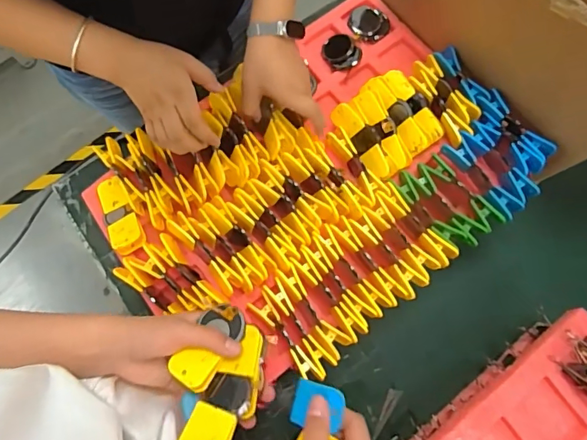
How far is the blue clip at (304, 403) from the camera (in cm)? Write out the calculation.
Edge pixels: (292, 400), (344, 411)
True span ~ 4.6 cm
Span in pixels = sqrt((344 - 292)**2 + (411 - 400)**2) = 53 px
Focal length ~ 460 px
Depth = focal length * true span / span in pixels = 460 * 4.6 / 53 = 39.9 cm
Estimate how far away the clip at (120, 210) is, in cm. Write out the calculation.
Edge pixels: (103, 180), (132, 251)
True span ~ 9.7 cm
Span in pixels = sqrt((132 - 103)**2 + (251 - 180)**2) = 77 px
Depth = focal length * true span / span in pixels = 460 * 9.7 / 77 = 57.9 cm
